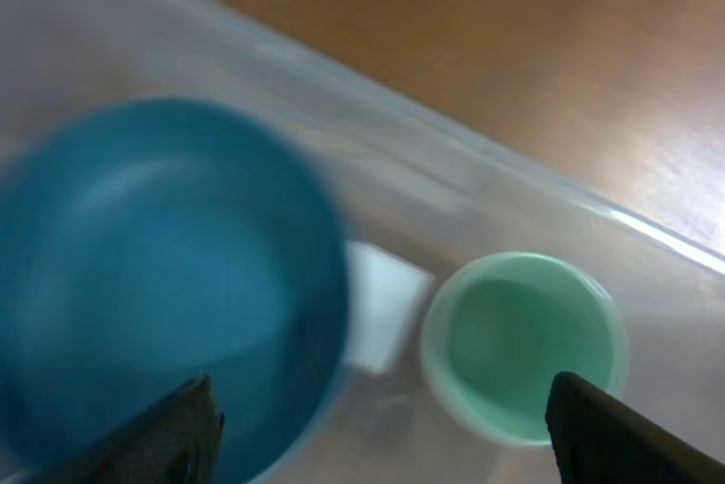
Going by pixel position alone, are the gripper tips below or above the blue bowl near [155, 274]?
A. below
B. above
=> A
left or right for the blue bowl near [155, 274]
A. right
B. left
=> B
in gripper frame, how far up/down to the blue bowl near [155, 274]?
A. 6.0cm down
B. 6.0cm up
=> A
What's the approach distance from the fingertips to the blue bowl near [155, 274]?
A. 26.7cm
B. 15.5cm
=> B
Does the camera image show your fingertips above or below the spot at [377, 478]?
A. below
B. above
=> B
